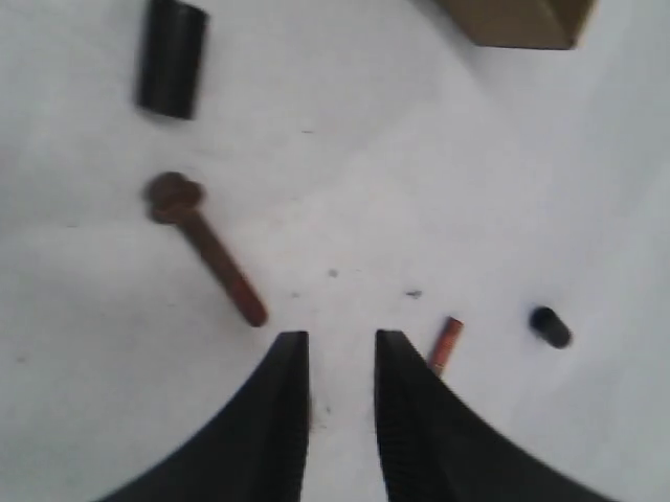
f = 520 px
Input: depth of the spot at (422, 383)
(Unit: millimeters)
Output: 90 mm, roughly.
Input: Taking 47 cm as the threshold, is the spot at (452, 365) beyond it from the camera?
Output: no
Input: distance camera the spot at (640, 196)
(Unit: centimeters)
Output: Depth: 41 cm.
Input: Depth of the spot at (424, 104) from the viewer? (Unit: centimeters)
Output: Approximately 24 cm.
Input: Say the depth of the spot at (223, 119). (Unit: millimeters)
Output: Roughly 185 mm from the viewpoint.
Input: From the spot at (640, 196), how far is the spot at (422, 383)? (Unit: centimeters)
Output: 39 cm
